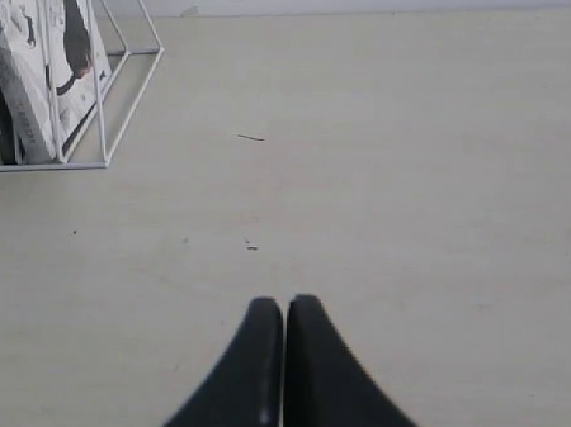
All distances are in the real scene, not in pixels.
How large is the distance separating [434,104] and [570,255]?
179 millimetres

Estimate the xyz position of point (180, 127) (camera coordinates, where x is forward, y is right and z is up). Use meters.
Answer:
(0.499, -0.084, 0.069)

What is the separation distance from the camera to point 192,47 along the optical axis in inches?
24.07

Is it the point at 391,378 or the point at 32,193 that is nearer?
the point at 391,378

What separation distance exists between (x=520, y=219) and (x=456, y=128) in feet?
0.351

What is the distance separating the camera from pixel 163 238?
0.400m

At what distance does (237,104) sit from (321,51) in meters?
0.115

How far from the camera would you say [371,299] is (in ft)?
1.146

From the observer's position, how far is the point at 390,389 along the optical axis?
0.307 metres

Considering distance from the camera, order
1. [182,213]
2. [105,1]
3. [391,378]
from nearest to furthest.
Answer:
[391,378]
[182,213]
[105,1]

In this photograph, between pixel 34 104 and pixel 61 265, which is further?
pixel 34 104

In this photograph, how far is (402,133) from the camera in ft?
1.536

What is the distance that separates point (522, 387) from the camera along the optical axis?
0.303 m

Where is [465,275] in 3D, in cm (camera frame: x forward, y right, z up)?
(35.6, 10.1, -3.5)

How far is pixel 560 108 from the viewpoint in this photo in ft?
1.564

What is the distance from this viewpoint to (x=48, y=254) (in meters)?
0.398

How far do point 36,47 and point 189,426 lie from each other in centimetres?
43.2

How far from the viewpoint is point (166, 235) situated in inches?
15.87

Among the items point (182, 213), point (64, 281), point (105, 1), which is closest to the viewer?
point (64, 281)

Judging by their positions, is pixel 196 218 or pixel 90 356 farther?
pixel 196 218

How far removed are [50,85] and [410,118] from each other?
0.899ft

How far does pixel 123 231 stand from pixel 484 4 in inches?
17.10

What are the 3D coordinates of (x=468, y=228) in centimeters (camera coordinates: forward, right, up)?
(38.5, 11.2, -0.9)
